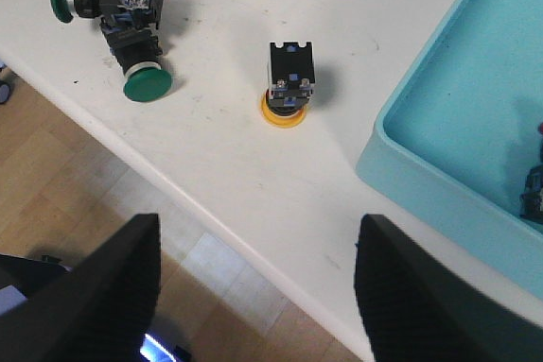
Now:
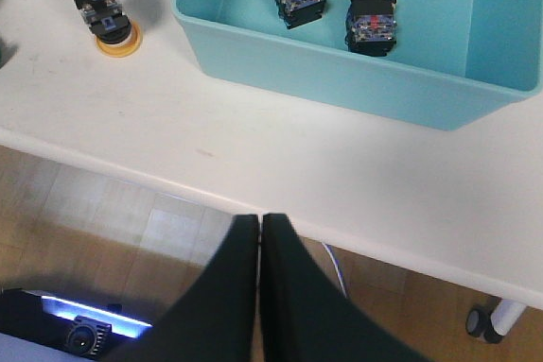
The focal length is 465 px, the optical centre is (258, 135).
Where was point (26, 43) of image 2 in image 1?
[195, 81]
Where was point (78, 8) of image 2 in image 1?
[274, 81]
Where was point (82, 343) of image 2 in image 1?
hidden
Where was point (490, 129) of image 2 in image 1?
out of view
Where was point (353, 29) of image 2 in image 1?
[539, 193]
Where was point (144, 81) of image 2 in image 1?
[293, 160]
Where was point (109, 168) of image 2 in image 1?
[230, 238]
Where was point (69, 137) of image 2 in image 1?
[203, 191]
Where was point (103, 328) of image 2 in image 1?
hidden
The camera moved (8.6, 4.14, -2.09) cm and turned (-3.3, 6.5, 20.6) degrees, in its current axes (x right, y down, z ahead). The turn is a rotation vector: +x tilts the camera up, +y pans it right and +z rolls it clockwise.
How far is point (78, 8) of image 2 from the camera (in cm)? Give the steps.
In image 1: (274, 81)
Lens distortion: small
With the camera's turn undone = (274, 81) rotated by (3.3, -6.5, -20.6) degrees = (197, 61)
Parallax in x = 197 − 78 = 119 px
Pixels from centre = 197 − 258 = -61 px
Depth = (focal length × move right − pixels from centre × move ahead) / parallax = (465 × 8.6 − (-61) × (-2.09)) / 119 = (3999 − 127.49) / 119 = 3871.51 / 119 = 32.5 cm
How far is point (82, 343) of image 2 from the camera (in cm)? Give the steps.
In image 1: hidden, so can't triangulate
Depth by eye ≈ 91.1 cm
